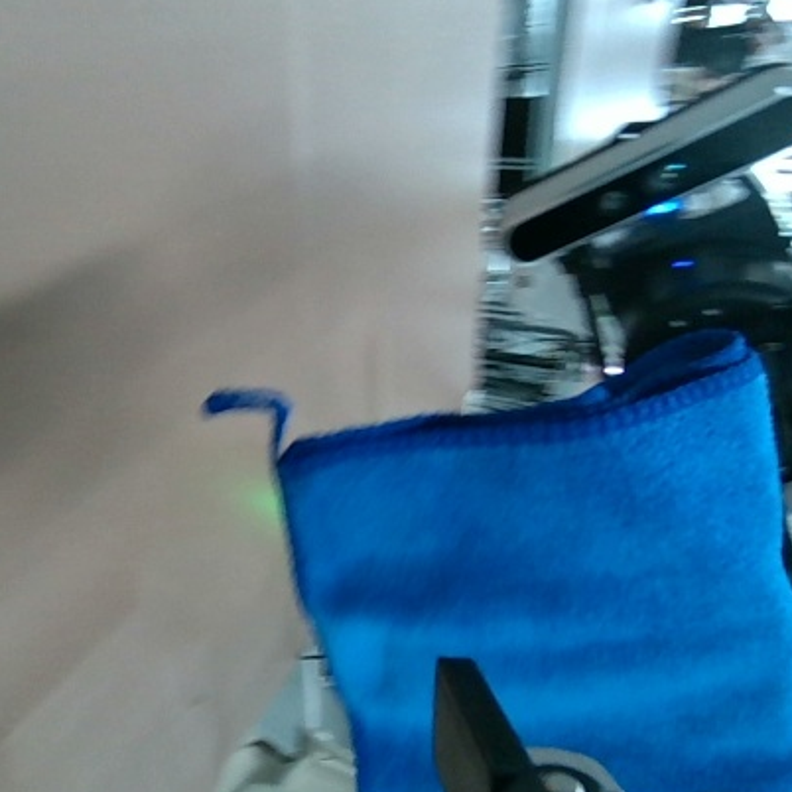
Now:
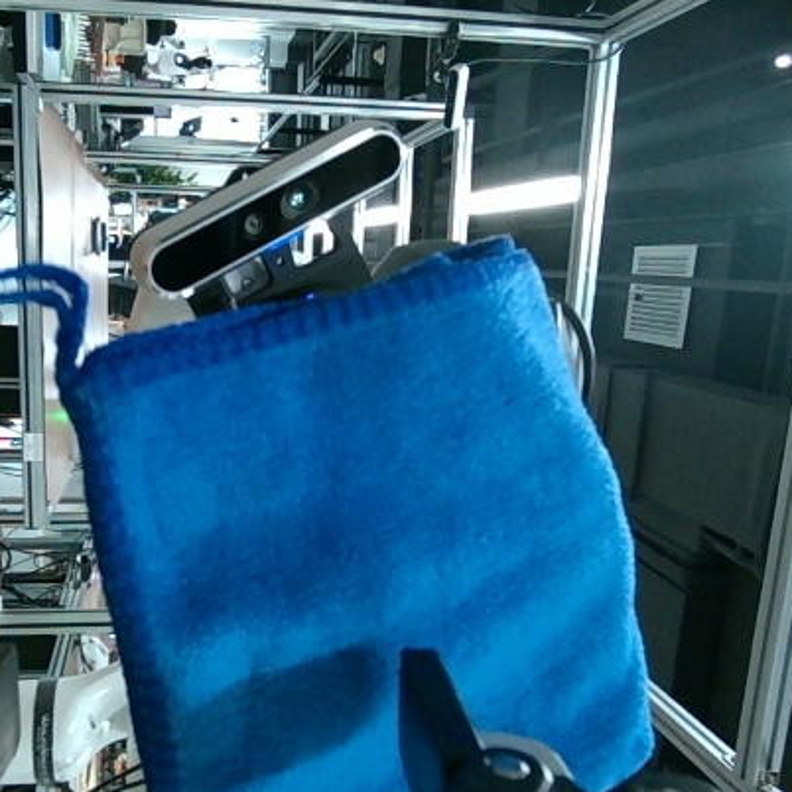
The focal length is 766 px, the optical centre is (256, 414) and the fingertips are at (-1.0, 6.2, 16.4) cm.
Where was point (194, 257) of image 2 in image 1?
[552, 228]
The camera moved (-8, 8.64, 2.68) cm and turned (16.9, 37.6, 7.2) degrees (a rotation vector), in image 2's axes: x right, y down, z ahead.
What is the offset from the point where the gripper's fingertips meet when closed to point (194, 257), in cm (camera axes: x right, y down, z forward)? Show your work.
Same point in image 1: (552, 228)
Lens distortion: small
With the camera's turn undone = (552, 228) rotated by (-16.9, -37.6, -7.2) degrees = (16, 465)
Disparity in y = 465 - 257 = 208 px
Pixels from centre = 465 - 414 = 51 px
Depth = (focal length * move down - pixels from centre * move ahead) / disparity = (766 * 8.64 - 51 * 2.68) / 208 = (6618.24 - 136.68) / 208 = 6481.56 / 208 = 31.2 cm
Right of the camera = (x - centre x) * depth / focal length = (194 - 256) * 31.2 / 766 = -2.5 cm
Down from the camera = (y - centre y) * depth / focal length = (257 - 414) * 31.2 / 766 = -6.4 cm
Offset = (right, down, depth) - fingertips = (-2.5, -6.4, 31.2) - (-1.0, 6.2, 16.4) = (-1.5, -12.6, 14.8) cm
Is that point where the fingertips would close? no
